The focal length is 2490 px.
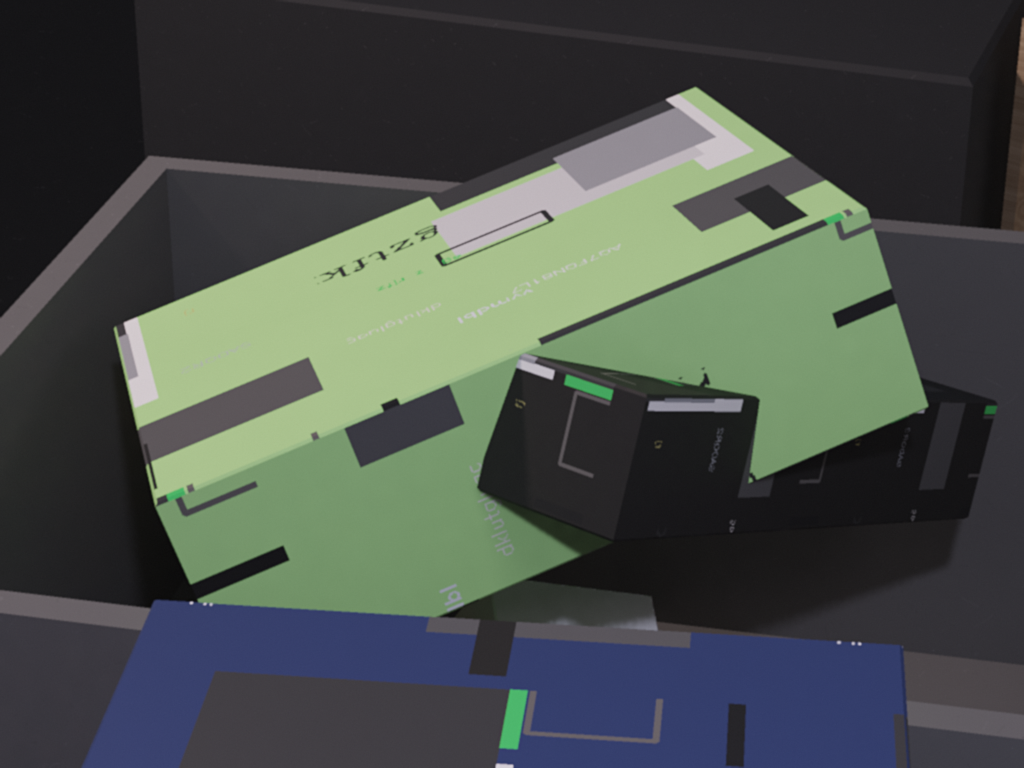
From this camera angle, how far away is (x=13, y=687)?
639 mm

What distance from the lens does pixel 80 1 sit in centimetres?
402.5

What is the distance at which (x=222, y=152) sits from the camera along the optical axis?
1.705 metres

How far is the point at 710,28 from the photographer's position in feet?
5.186

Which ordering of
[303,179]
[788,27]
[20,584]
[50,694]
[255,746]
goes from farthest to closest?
1. [788,27]
2. [303,179]
3. [20,584]
4. [50,694]
5. [255,746]

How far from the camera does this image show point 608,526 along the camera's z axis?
0.630 meters

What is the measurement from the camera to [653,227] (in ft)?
2.286

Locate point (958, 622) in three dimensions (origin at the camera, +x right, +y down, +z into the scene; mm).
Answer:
(163, 87, 907)

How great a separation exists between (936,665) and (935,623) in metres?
0.015

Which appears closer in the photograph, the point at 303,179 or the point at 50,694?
the point at 50,694

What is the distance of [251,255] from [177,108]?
82.6 centimetres

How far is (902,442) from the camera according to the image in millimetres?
738

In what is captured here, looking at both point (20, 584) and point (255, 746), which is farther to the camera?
point (20, 584)

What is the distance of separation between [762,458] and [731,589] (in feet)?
0.835

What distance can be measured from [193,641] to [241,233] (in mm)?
395

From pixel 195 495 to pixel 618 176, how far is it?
0.591 feet

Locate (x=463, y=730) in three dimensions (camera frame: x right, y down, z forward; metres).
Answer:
(-0.010, 0.068, 0.490)

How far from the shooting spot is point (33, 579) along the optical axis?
80.3cm

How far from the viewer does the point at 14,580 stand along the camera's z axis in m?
0.787

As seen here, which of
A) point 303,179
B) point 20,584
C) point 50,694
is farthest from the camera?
point 303,179

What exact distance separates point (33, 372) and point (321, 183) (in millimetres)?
144

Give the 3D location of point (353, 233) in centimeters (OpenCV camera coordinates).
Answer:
(-5.0, -4.8, 78.5)

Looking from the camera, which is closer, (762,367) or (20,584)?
(762,367)
